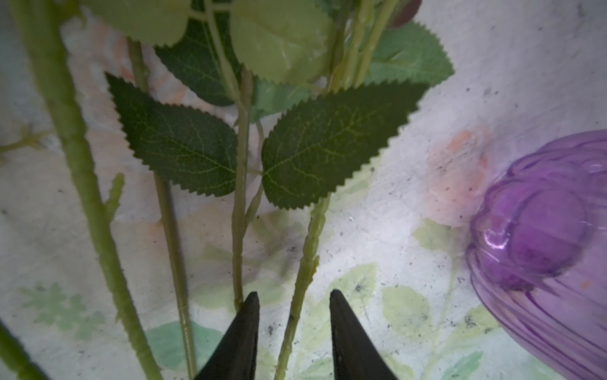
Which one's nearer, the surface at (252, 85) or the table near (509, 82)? surface at (252, 85)
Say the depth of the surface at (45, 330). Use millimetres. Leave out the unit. 100
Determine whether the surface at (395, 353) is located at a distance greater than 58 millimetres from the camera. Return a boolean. True
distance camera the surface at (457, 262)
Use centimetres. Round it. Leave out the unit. 12
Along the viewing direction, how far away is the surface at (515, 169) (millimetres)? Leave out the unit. 105
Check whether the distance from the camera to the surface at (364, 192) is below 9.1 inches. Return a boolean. True
